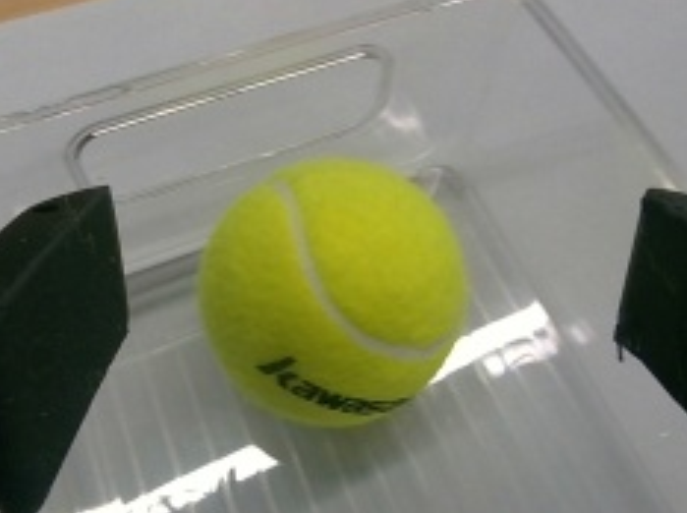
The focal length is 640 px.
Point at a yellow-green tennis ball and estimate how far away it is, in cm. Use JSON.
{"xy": [331, 272], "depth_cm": 14.2}
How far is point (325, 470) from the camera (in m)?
0.177
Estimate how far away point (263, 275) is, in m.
0.146
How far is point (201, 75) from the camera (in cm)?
15.5
